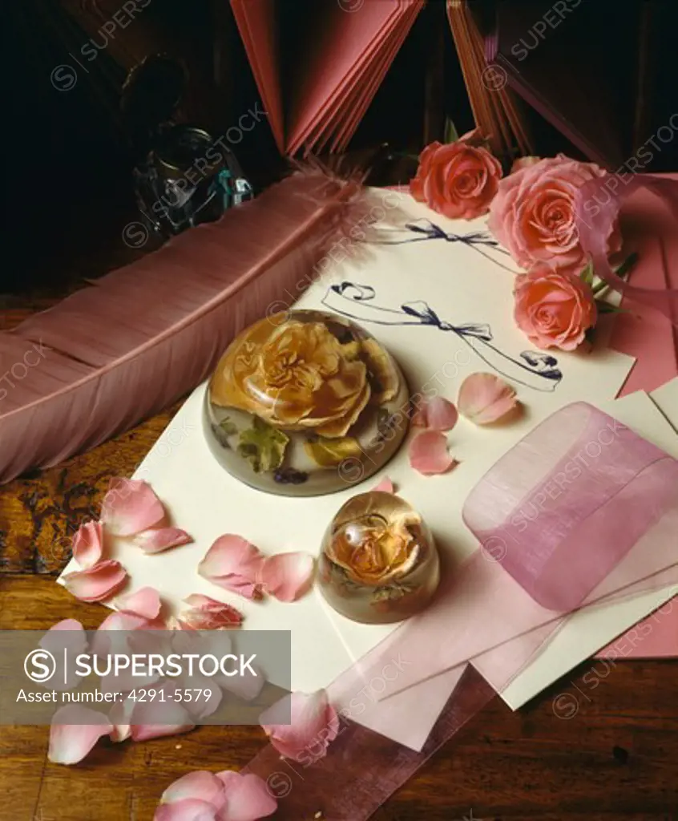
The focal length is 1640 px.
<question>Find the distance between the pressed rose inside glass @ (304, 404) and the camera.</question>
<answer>61.9 cm</answer>
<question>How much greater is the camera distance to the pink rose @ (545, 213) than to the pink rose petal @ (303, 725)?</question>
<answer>10.6 cm</answer>
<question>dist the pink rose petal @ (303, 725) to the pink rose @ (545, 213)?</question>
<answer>24.5 cm</answer>
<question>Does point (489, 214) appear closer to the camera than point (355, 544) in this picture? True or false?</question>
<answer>False</answer>
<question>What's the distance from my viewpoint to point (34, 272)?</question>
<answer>71.3 cm</answer>
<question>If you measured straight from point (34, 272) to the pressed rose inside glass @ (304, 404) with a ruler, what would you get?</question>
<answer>16.3 cm</answer>
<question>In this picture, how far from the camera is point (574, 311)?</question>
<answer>67.0 cm</answer>
